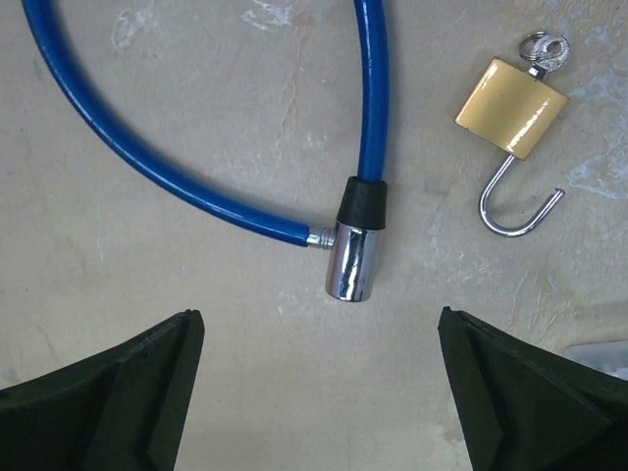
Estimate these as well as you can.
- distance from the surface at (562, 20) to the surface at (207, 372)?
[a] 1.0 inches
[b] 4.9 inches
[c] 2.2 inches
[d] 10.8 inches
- d
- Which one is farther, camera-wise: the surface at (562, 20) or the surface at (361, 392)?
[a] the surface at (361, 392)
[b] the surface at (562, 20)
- a
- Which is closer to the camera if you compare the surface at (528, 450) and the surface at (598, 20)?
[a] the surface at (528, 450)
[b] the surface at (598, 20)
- a
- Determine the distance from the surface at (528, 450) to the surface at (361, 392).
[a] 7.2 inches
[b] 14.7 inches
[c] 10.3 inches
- a
